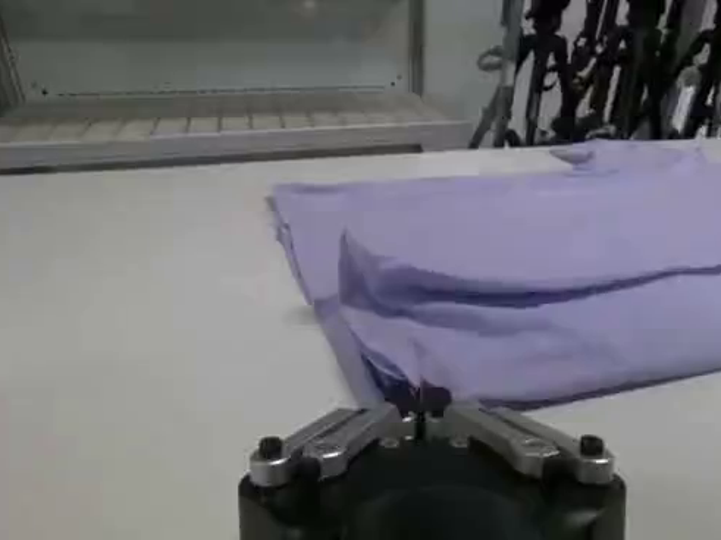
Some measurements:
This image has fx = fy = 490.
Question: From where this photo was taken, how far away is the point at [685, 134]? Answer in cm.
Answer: 133.6 centimetres

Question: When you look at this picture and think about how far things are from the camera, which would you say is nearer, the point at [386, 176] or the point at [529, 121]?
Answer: the point at [386, 176]

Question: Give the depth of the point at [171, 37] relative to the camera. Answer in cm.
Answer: 110.3 centimetres

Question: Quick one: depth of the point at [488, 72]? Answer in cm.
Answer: 128.6 centimetres

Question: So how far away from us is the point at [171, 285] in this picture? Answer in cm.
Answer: 31.4 centimetres

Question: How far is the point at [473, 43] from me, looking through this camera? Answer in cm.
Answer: 124.8 centimetres

